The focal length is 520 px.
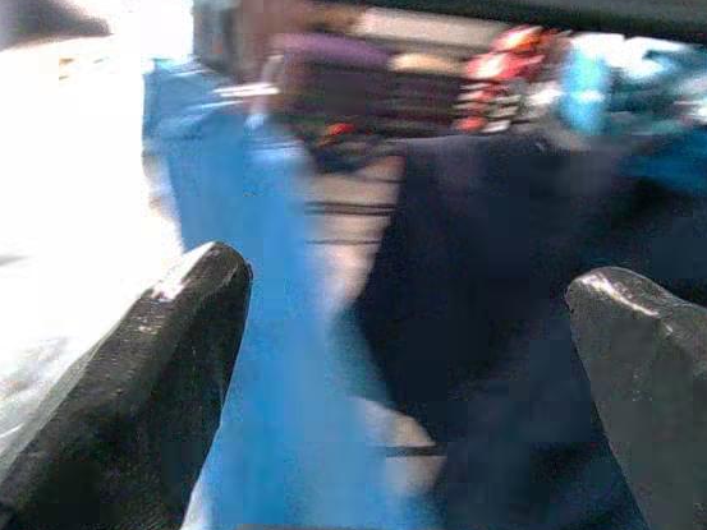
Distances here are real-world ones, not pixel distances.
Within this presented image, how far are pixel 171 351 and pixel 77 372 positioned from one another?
11 millimetres

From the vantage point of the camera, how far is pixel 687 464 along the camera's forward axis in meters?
0.071

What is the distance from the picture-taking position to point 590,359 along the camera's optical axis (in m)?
0.098

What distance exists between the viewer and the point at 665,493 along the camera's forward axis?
3.04 inches

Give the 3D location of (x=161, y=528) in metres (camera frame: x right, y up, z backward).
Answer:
(-0.026, -0.036, -0.073)

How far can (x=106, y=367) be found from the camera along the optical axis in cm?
6.3

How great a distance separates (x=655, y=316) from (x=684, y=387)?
0.012 meters

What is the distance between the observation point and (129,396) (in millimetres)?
62

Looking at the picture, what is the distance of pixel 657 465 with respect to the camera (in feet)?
0.256

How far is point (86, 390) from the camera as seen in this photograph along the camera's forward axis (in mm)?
61

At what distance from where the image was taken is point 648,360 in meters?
0.079

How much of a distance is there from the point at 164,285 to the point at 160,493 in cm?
2.9

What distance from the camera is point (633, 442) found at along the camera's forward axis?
8.4cm

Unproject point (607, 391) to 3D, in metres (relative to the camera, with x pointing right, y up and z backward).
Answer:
(0.045, -0.022, -0.091)

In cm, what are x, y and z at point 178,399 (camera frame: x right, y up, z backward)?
(-2.4, -1.8, -7.1)
